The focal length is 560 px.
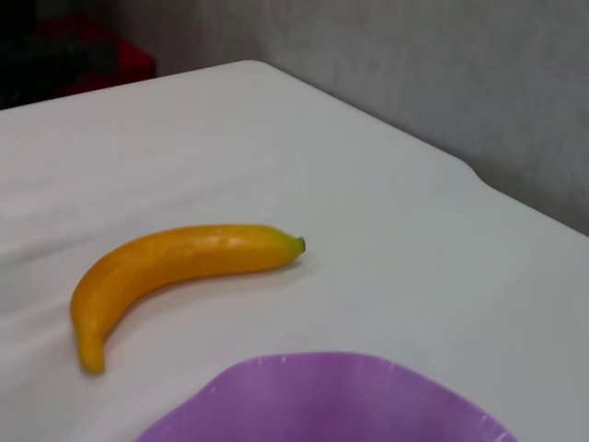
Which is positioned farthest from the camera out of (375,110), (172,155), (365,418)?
(375,110)

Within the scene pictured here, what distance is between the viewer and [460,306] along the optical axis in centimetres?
44.5

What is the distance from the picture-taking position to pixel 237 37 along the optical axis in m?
0.958

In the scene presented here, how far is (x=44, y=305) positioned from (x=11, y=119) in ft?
1.065

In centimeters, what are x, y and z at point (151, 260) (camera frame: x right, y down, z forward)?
(-11.3, 2.9, 42.1)

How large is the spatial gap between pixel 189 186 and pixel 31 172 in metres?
0.155

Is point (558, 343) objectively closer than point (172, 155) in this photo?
Yes

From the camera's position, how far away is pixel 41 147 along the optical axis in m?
0.597

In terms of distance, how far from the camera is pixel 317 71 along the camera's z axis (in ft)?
2.667

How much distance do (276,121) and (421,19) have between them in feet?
0.679

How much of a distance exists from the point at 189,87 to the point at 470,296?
48.9 centimetres

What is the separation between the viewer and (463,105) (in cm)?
63.7

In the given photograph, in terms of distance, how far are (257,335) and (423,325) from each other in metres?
0.127

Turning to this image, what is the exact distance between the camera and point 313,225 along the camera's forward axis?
0.522m

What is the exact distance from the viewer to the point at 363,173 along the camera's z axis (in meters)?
0.610

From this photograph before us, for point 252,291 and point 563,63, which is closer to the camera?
point 252,291

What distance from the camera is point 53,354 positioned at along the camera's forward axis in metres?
0.378

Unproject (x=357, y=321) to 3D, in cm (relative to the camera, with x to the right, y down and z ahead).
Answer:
(4.3, 7.6, 42.3)

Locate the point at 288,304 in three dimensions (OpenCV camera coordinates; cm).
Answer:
(-0.9, 6.4, 43.3)

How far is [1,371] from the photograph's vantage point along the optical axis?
36.3 cm

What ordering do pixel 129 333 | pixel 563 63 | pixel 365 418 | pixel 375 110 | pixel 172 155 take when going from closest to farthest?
pixel 365 418
pixel 129 333
pixel 563 63
pixel 172 155
pixel 375 110

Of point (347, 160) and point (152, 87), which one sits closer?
point (347, 160)

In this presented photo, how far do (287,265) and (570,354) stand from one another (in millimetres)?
225
